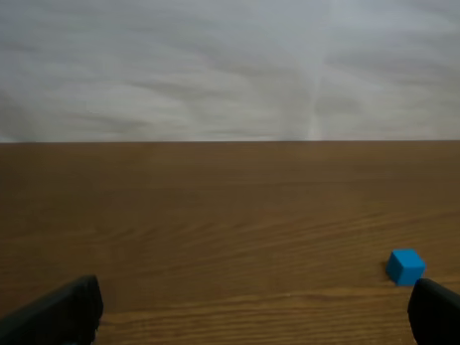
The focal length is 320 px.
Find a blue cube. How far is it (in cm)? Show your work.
Position in the image: (404, 266)
Edge pixels: (392, 279), (416, 254)
Span in pixels = sqrt((416 - 392)^2 + (279 - 254)^2) = 35 px
Physical span ≈ 3.8 cm
Depth = focal length * physical span / span in pixels = 320 * 3.8 / 35 = 34.7 cm
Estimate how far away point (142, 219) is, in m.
0.41
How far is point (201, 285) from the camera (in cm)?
32.4
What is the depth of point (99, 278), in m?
0.32
